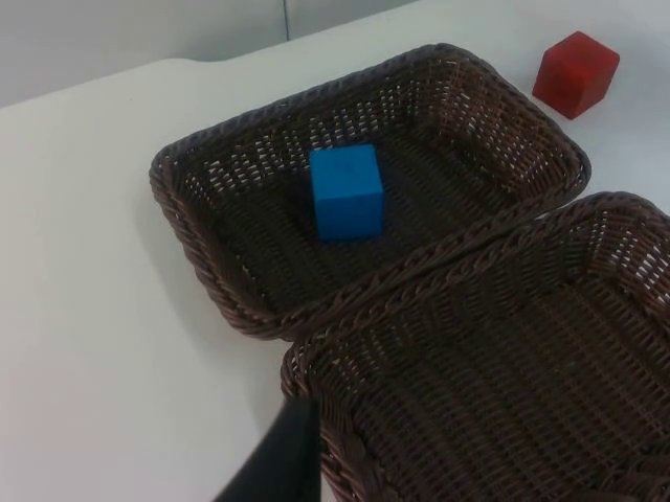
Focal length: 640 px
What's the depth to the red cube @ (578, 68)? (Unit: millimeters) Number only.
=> 568
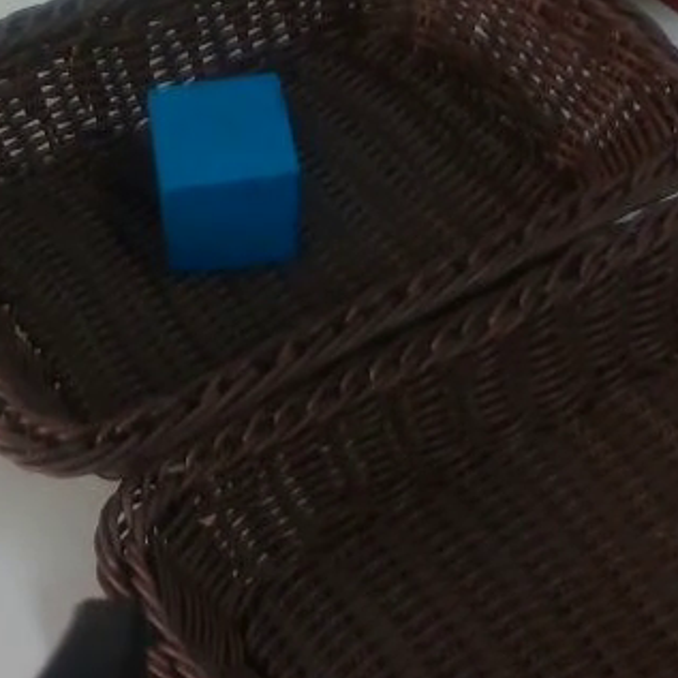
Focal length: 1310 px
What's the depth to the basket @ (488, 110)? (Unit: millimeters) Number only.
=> 545
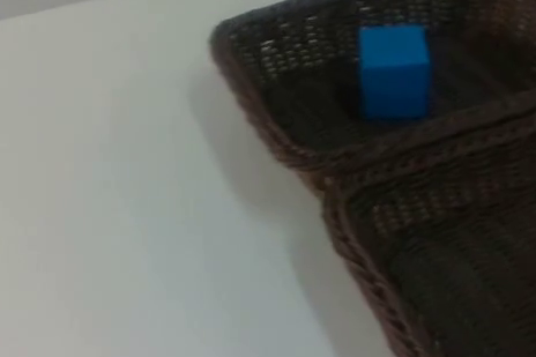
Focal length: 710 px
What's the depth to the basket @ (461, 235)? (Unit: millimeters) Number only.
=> 490
